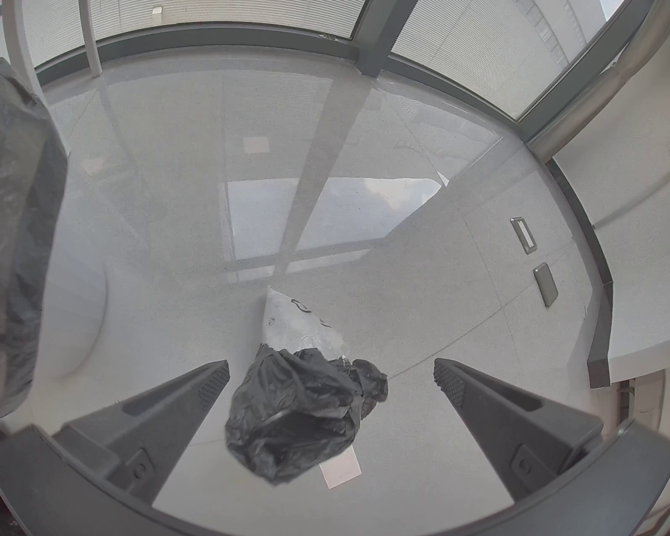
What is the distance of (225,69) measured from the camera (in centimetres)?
37.4

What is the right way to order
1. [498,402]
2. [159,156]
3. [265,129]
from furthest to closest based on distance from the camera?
[265,129] > [159,156] > [498,402]

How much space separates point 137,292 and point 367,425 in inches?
12.73

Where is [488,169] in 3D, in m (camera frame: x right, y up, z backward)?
(0.532, 0.333, -0.614)

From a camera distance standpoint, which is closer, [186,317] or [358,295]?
[186,317]

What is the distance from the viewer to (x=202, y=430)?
0.612 ft

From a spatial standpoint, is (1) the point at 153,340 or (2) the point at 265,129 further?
(2) the point at 265,129

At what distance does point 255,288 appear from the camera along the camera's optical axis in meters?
0.252

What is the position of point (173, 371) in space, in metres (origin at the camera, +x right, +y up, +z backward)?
(-0.177, -0.116, -0.192)

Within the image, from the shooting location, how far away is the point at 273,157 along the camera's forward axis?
0.318 m

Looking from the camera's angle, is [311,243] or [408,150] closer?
[311,243]

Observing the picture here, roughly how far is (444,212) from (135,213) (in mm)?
537

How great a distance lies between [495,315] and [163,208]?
59.0 centimetres

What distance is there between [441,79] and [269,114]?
3.010 ft

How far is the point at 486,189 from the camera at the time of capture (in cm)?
54.6

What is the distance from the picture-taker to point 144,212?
0.716ft

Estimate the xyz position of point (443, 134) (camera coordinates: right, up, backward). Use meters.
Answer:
(0.353, 0.423, -0.582)

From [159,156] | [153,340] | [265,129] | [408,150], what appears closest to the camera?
[153,340]

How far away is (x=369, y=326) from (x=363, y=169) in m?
0.277

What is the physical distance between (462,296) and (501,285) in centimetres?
15.1

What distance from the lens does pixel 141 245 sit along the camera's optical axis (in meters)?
0.211

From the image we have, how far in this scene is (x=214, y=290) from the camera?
0.235 m

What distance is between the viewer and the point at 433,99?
2.316 feet
